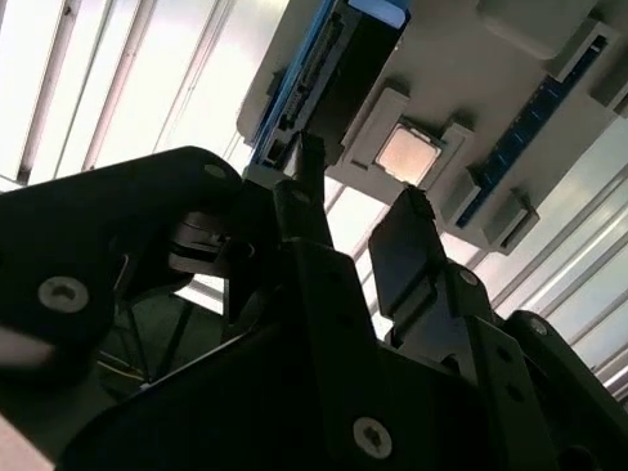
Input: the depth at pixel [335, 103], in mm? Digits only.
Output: 165
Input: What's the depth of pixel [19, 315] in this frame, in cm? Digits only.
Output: 6.3
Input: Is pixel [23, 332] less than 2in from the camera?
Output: No.
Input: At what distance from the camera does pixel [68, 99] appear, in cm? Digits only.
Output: 33.5
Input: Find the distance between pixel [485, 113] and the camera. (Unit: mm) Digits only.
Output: 313
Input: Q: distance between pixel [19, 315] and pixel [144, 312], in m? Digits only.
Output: 1.525
